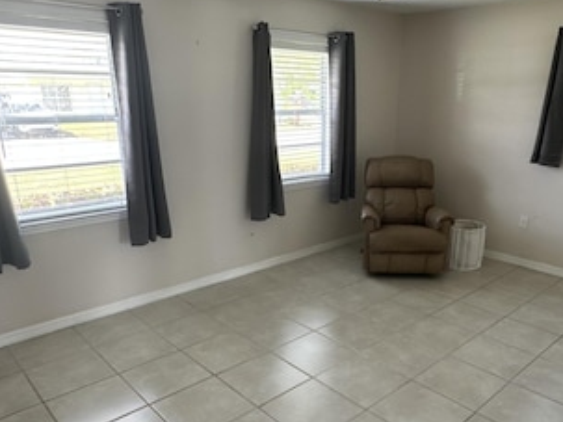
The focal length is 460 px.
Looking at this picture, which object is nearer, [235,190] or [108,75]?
[108,75]

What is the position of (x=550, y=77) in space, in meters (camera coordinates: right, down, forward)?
(2.26, -1.10, 3.78)

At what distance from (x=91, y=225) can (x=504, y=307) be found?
310 cm

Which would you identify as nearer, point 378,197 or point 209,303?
point 209,303

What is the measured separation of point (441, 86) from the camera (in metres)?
4.70

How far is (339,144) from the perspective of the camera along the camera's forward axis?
4.51 meters

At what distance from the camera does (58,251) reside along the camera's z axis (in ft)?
10.5

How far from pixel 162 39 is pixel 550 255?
3.73 metres

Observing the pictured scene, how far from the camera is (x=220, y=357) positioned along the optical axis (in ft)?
9.24

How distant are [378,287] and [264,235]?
1.15m

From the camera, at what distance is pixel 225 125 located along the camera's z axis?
3.85 m

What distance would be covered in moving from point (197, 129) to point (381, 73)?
2256 mm

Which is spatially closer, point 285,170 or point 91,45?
point 91,45

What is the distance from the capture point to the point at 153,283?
3666mm

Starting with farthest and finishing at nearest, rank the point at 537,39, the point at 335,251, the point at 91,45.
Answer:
1. the point at 335,251
2. the point at 537,39
3. the point at 91,45

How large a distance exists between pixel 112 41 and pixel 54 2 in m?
0.37

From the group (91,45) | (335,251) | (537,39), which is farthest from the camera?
(335,251)

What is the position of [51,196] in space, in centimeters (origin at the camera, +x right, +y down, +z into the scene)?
(-150, -8, 317)

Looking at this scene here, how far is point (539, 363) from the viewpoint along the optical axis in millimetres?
2633

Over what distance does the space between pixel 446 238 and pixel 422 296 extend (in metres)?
0.63

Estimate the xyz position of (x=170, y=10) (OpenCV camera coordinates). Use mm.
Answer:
(-761, -1391, 3425)

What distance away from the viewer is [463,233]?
4163mm

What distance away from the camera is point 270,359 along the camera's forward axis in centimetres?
277
